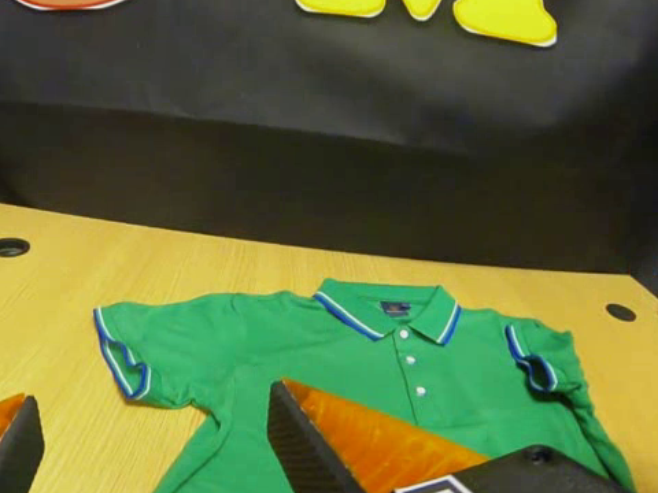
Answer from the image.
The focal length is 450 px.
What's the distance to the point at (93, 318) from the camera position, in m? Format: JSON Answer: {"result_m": 0.317}
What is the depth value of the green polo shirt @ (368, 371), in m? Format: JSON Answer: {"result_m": 0.379}
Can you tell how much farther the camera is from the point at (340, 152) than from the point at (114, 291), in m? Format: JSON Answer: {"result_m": 0.128}
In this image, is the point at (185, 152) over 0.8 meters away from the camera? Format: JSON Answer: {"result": false}
